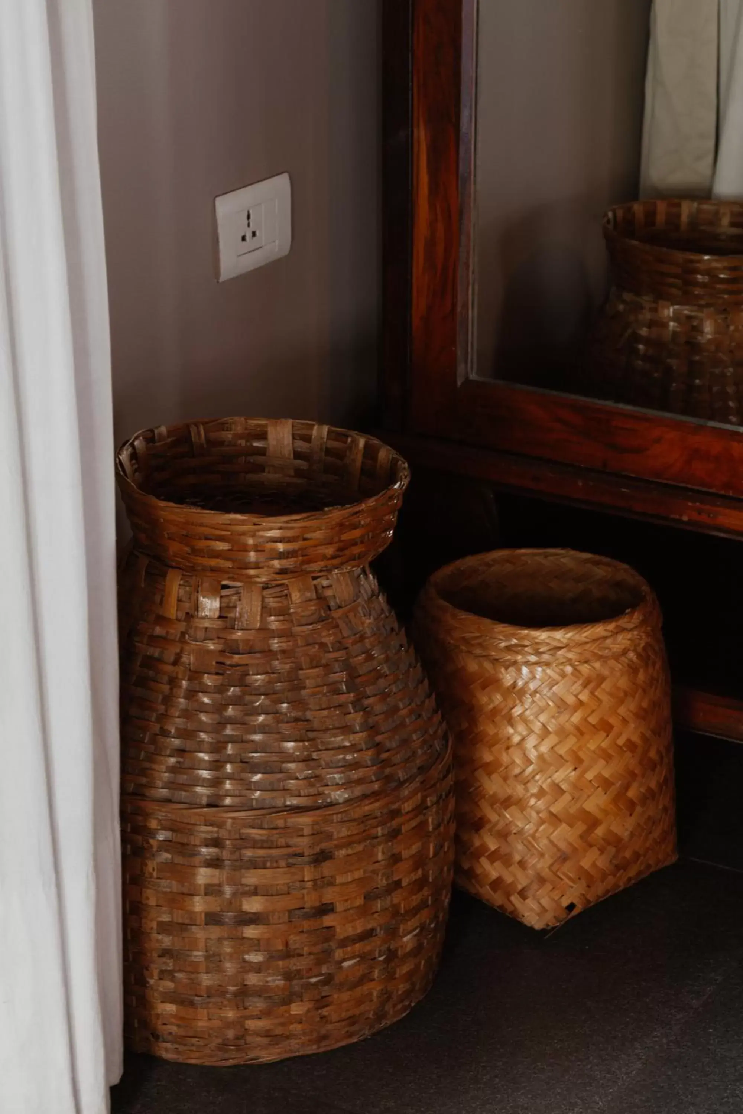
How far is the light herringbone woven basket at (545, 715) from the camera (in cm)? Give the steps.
Endpoints: (492, 551), (557, 927)
Actual span ~ 36.9 cm
Span in pixels = sqrt((557 - 492)**2 + (927 - 551)**2) = 382 px
Focal length ~ 2700 px
Depth = focal length * actual span / span in pixels = 2700 * 36.9 / 382 = 260.8 cm
